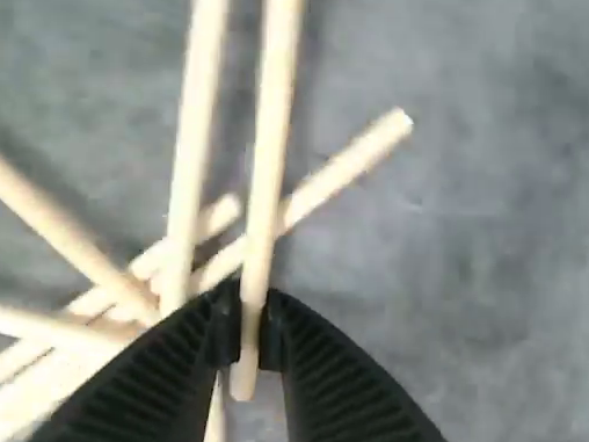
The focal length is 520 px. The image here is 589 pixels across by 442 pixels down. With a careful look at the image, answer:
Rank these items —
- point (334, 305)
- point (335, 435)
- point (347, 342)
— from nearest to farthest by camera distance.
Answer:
point (335, 435), point (347, 342), point (334, 305)

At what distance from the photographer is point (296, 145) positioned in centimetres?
11.6

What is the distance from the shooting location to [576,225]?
0.411 feet

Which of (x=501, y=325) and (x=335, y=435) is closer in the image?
(x=335, y=435)

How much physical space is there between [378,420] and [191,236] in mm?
56

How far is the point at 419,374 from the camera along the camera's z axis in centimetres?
13.8

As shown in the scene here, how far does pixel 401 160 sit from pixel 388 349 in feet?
0.162

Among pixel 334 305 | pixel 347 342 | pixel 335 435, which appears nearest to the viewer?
pixel 335 435

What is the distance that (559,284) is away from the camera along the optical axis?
5.15 inches

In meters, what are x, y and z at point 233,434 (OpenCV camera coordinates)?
(-0.016, 0.057, 0.141)

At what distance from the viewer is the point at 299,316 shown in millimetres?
113

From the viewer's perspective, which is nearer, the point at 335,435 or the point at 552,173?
the point at 335,435

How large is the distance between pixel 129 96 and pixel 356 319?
0.243 ft

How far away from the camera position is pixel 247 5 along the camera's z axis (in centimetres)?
10.7

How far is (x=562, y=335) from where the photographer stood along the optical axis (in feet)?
0.448

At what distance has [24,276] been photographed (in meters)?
0.120

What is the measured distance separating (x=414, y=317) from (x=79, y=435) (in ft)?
0.267

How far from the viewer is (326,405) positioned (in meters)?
0.091

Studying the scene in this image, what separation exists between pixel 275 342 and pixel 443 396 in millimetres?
55

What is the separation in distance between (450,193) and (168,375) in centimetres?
7.3

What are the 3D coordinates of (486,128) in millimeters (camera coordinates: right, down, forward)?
(42, -20, 115)

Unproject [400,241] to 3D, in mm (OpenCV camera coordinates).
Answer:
(25, 5, 124)
